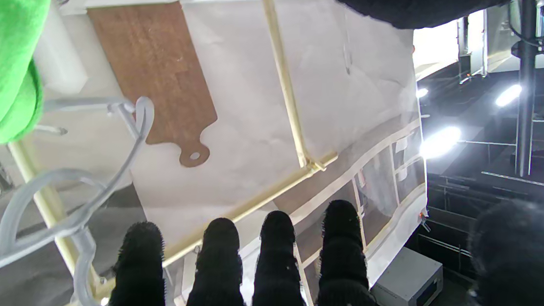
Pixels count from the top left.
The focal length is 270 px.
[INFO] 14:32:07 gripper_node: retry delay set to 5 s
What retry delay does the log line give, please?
5 s
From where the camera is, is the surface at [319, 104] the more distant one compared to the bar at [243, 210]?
yes
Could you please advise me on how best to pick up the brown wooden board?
Grip it firmly by its narrow handle end and lift it steadily so that it doesn't swing into anything nearby.
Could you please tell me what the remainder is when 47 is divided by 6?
The remainder is 5, because 6 times 7 is 42 and 47 minus 42 is 5.
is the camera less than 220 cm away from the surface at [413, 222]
yes
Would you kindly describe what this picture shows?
A tilted view from a gripper with dark, fuzzy fingers shows a brown wooden board on a pale surface, with a pale yellow frame, a looped grey tube or cable, something bright green at the edge, and a dark indoor space with bright lights beyond.
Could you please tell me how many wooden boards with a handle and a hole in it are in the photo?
Just one
